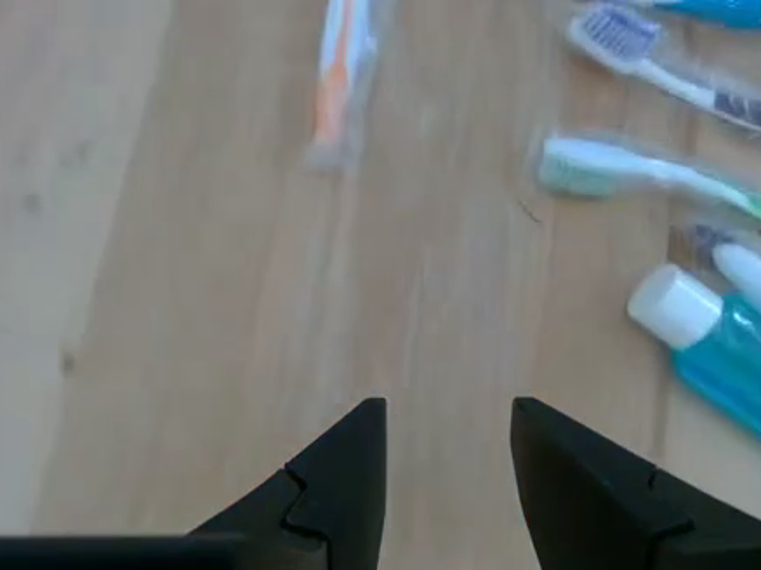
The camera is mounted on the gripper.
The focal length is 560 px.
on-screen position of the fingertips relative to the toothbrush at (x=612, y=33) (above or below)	Below.
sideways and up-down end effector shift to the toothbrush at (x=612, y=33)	Right: 6.6 cm; up: 8.3 cm.
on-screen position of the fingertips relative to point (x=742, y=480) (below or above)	Above.
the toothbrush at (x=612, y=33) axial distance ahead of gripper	12.4 cm.
